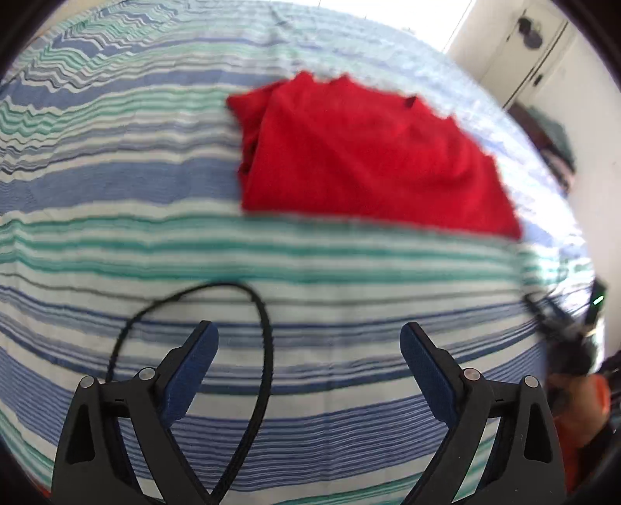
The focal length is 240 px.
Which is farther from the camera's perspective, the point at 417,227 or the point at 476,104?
the point at 476,104

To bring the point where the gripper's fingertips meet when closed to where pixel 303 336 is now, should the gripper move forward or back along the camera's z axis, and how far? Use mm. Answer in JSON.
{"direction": "forward", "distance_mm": 30}

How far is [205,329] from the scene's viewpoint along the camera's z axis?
96 millimetres

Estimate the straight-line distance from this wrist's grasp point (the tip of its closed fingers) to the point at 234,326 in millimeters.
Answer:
59

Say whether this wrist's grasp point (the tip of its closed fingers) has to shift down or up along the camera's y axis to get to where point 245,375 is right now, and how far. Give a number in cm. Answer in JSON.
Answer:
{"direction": "down", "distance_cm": 4.7}

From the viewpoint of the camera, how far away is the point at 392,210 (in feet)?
0.70

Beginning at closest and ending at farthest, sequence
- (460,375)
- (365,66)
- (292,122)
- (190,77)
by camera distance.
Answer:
1. (460,375)
2. (292,122)
3. (190,77)
4. (365,66)

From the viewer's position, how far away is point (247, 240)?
0.18 meters

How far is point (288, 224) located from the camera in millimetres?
196

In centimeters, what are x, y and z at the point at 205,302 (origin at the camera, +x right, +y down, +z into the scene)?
(-7.5, 3.5, 15.7)

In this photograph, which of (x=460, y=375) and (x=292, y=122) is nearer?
(x=460, y=375)

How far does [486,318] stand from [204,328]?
0.26m

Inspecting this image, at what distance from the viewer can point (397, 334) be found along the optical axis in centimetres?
17.5

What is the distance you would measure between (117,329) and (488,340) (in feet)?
1.13

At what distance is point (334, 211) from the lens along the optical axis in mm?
205

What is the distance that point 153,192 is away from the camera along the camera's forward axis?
186 millimetres

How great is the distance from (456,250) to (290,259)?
18.1cm

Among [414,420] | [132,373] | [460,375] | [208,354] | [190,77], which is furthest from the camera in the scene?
[190,77]

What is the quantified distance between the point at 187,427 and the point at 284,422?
0.07 m

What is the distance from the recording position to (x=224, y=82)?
0.898 feet

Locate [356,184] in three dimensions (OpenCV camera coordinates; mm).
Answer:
(44, -64, 211)

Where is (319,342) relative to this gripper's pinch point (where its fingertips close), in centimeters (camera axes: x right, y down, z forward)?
(0.7, 2.9, 3.1)

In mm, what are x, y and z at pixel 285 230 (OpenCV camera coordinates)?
(-20, -19, 194)

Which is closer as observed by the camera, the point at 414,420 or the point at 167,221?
the point at 414,420

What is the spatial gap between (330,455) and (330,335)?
3.73 inches

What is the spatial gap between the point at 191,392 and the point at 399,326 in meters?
0.16

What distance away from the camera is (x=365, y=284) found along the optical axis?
18.8cm
